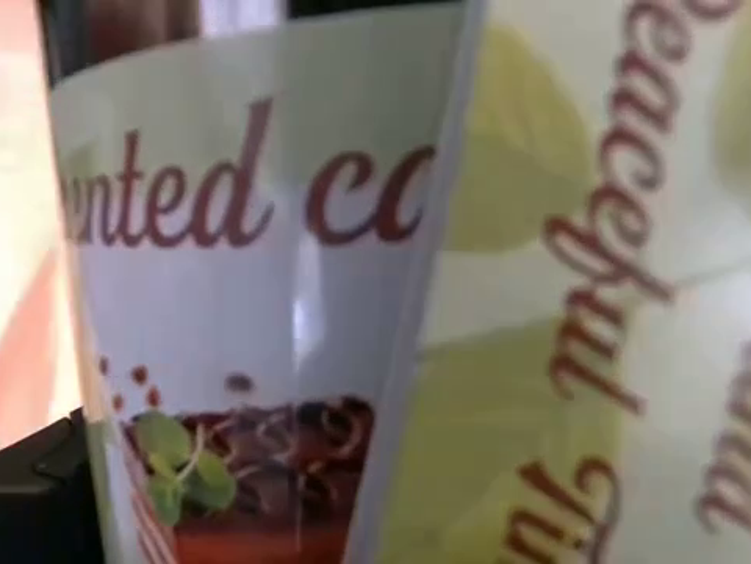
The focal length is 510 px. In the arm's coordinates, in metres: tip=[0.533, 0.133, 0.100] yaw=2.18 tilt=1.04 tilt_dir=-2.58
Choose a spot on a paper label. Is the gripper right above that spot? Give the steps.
Paper label: pixel (291, 314)
Going straight down, the gripper lands at: (339, 503)
Gap right in the picture ≈ -0.020 m
Gap up in the picture ≈ -0.026 m, after correcting for the viewing angle (in raw pixels, the point is above the landing spot)
Picture right, in the arm's axes = (cos(yaw), sin(yaw)) = (cos(2.18), sin(2.18)) = (-0.572, 0.820)
Picture up, in the arm's axes = (-sin(yaw), cos(yaw)) = (-0.820, -0.572)
Move = gap right · picture right + gap up · picture up = -0.020 · (-0.572, 0.820) + (-0.026) · (-0.820, -0.572) = (0.033, -0.002) m
Goal = tip + move = (0.533, 0.133) + (0.033, -0.002) = (0.566, 0.131) m
Length of the move = √(0.033² + (-0.002)²) = 0.033 m
Lined up (within 0.02 m)? 0.033 ≥ 0.02, so no
